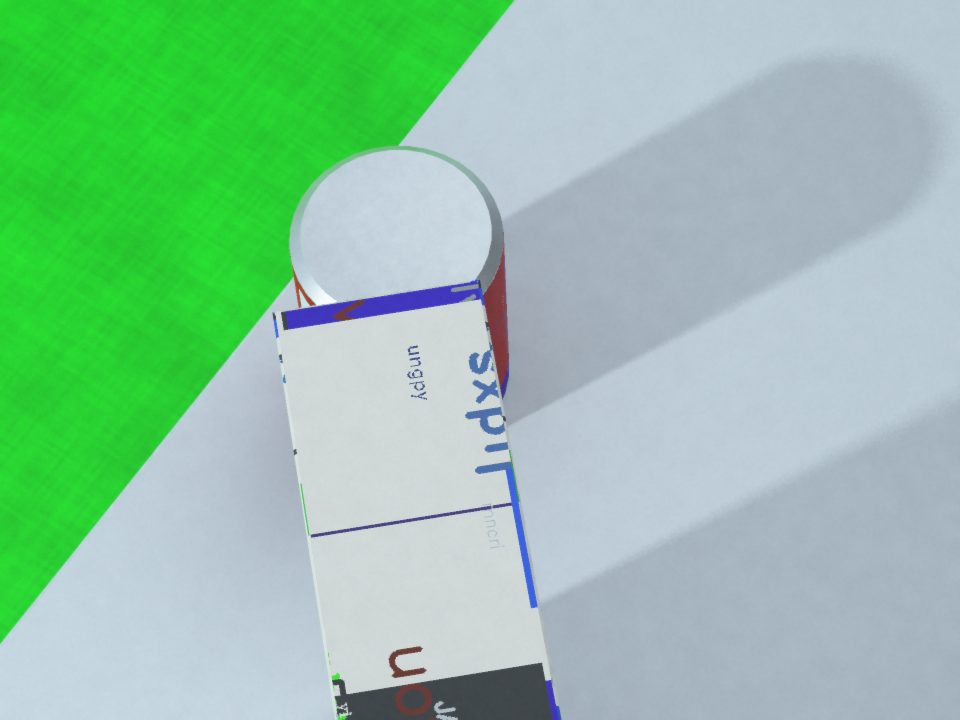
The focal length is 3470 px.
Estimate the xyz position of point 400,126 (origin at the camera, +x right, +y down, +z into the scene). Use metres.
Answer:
(-0.049, -0.145, 2.150)

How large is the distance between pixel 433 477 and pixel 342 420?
0.030 m

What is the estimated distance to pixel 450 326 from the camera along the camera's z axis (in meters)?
0.957

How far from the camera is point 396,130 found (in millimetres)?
2149

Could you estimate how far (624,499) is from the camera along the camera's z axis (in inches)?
49.78

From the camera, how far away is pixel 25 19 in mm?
2192

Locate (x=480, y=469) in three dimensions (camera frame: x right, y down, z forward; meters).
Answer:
(0.000, 0.030, 0.937)

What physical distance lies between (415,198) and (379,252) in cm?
2.4

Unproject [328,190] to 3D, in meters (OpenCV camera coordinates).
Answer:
(-0.052, -0.059, 1.199)

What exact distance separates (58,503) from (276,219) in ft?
0.741

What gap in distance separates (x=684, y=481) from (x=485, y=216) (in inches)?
5.51

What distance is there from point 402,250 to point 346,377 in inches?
9.50

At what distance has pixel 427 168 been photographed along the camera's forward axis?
1.202 metres

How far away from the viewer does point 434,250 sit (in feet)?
3.896

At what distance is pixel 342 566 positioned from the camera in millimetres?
926

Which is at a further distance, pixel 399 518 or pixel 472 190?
pixel 472 190

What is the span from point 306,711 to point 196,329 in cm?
87.8

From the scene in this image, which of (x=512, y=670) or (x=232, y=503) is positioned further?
(x=232, y=503)

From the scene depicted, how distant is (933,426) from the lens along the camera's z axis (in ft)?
4.181

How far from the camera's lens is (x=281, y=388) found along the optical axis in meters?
1.288

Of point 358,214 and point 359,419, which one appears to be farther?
point 358,214
